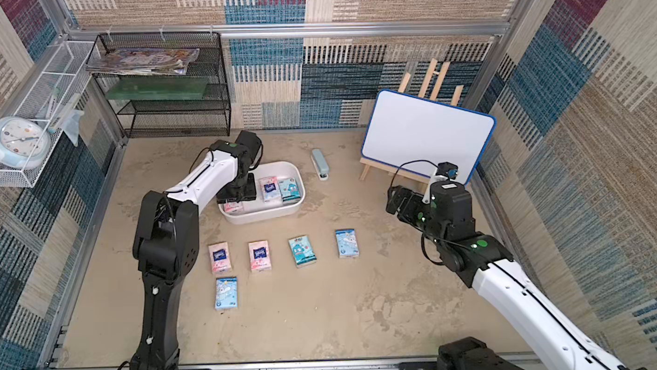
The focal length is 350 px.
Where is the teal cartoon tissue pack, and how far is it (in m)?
(301, 248), 0.925 m
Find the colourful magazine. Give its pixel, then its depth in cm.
(112, 63), 84.4 cm
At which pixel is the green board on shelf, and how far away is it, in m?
(126, 88), 1.002 m
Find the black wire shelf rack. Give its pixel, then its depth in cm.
(136, 118), 115.7 cm
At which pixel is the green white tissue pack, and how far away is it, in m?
(289, 188), 1.041 m
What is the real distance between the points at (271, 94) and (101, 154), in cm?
58.9
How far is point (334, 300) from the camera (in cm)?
86.7
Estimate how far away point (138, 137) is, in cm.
123.8
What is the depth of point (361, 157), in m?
1.044
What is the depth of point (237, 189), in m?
0.855
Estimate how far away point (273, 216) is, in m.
0.980
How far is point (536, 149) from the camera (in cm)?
90.0
